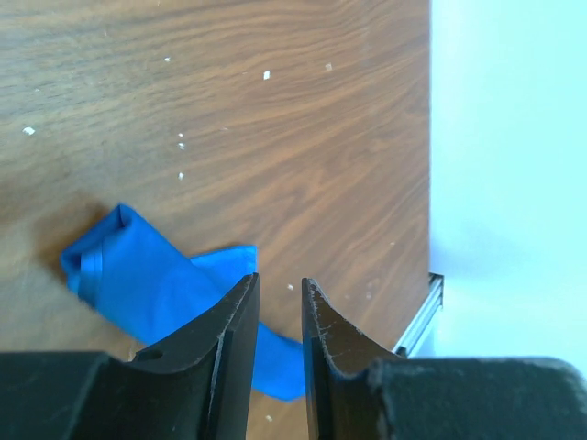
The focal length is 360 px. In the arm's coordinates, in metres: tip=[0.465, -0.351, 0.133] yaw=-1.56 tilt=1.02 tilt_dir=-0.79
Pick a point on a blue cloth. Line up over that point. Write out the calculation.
Blue cloth: at (121, 268)
Spot straight below the gripper: (161, 242)
Gap right in the picture: about -0.027 m
Gap up in the picture: about -0.008 m
Picture right, in the arm's axes = (cos(yaw), sin(yaw)) = (cos(-1.56), sin(-1.56)) = (0.011, -1.000)
Picture up, in the arm's axes = (-sin(yaw), cos(yaw)) = (1.000, 0.011)
Move = gap right * picture right + gap up * picture up = -0.027 * (0.011, -1.000) + (-0.008) * (1.000, 0.011) = (-0.008, 0.027) m
New position = tip + move = (0.465, -0.351) + (-0.008, 0.027) = (0.457, -0.324) m
Distance to move = sqrt((-0.008)^2 + 0.027^2) = 0.028 m
Already lined up (within 0.02 m)? 0.028 >= 0.02, so no
